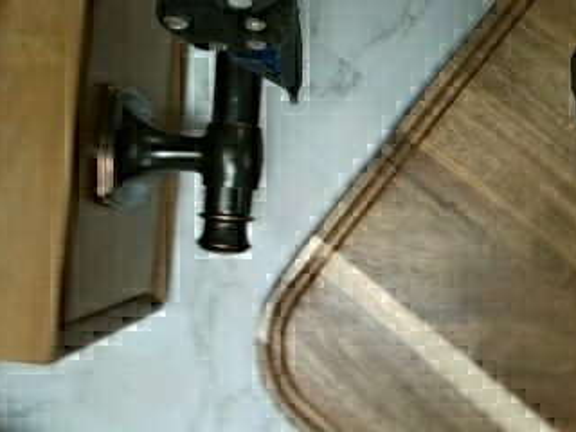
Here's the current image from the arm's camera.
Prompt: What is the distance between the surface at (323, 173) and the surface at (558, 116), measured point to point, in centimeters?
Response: 13 centimeters

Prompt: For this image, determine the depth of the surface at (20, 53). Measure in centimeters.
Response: 21 centimeters

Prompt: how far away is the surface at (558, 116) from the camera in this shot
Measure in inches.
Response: 11 inches

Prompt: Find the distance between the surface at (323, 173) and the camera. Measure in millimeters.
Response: 318 millimeters

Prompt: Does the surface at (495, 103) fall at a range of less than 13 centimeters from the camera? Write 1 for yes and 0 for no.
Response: 0

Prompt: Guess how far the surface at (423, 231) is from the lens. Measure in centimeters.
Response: 30 centimeters

